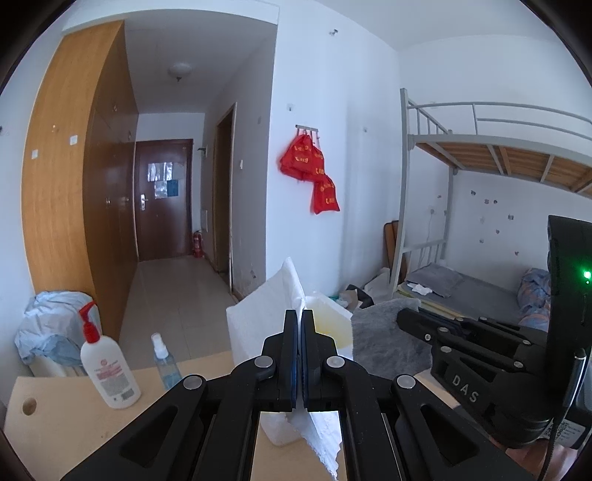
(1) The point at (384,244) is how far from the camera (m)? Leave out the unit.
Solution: 2.3
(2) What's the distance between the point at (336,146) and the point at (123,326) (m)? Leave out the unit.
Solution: 2.4
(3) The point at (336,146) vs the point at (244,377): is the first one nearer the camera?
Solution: No.
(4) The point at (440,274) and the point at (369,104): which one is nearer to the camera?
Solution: point at (440,274)
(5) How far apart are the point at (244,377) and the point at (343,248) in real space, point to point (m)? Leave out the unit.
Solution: 2.0
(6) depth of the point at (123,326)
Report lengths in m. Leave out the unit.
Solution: 1.5
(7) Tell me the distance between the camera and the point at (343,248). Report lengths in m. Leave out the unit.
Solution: 2.0
